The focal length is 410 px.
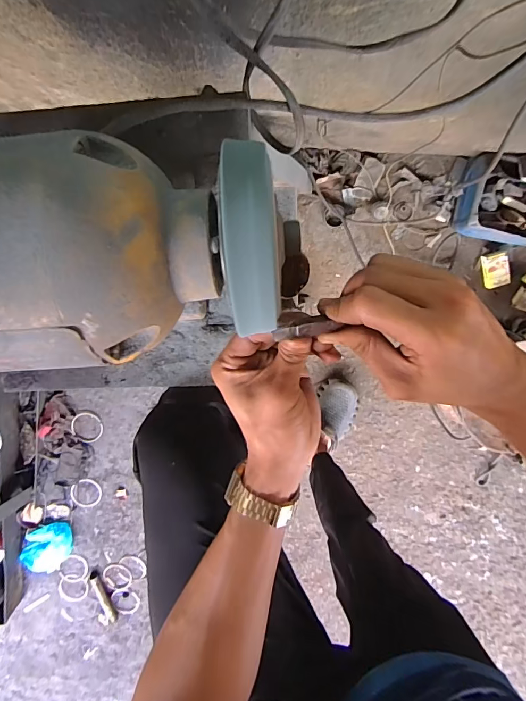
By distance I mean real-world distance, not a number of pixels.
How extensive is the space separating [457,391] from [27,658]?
6.217 ft

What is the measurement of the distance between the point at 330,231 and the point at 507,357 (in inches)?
36.28

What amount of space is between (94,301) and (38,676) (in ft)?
6.278

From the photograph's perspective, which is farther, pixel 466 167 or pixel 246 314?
pixel 466 167

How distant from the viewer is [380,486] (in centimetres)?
130.1

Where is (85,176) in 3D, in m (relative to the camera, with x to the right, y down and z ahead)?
(-0.084, -0.082, 0.181)

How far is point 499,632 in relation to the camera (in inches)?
57.07

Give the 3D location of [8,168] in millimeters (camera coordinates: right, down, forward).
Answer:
(-122, -87, 183)

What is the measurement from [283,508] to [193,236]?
20.8cm

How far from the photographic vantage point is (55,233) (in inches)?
6.89

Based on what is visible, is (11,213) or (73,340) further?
(73,340)

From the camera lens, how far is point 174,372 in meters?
0.386

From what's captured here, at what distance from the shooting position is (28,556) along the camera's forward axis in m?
1.339

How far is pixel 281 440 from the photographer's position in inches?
11.32

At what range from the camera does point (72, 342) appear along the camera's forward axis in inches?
8.02

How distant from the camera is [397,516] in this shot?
133.3cm

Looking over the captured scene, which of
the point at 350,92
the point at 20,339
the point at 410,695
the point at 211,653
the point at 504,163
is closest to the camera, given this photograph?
the point at 20,339

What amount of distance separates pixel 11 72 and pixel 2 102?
0.652ft

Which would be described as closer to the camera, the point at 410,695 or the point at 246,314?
the point at 246,314

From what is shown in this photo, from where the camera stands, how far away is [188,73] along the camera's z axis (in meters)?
0.671

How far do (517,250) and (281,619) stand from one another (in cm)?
109.1

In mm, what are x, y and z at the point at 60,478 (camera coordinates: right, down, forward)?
(-650, 408, 1291)

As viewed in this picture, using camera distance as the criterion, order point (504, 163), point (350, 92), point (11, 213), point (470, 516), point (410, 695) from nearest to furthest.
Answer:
point (11, 213), point (410, 695), point (350, 92), point (504, 163), point (470, 516)
